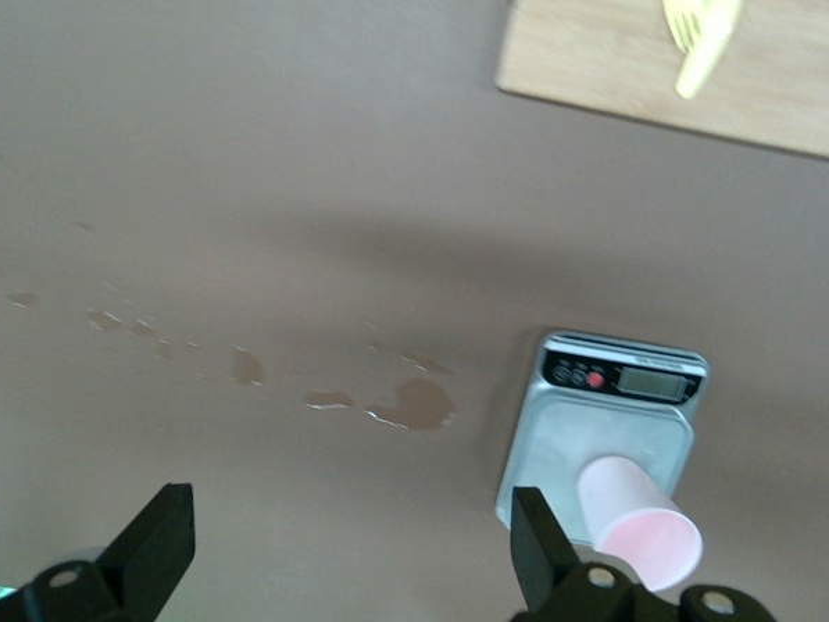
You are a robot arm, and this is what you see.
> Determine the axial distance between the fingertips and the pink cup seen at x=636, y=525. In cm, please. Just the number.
22.7
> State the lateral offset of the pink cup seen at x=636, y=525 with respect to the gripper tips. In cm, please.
19.6 right
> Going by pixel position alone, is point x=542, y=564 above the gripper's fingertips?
No
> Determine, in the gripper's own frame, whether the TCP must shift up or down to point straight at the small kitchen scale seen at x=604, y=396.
down
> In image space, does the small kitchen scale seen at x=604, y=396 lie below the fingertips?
No
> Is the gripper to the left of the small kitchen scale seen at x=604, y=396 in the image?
Yes
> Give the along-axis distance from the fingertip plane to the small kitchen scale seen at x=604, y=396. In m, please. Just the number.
0.296
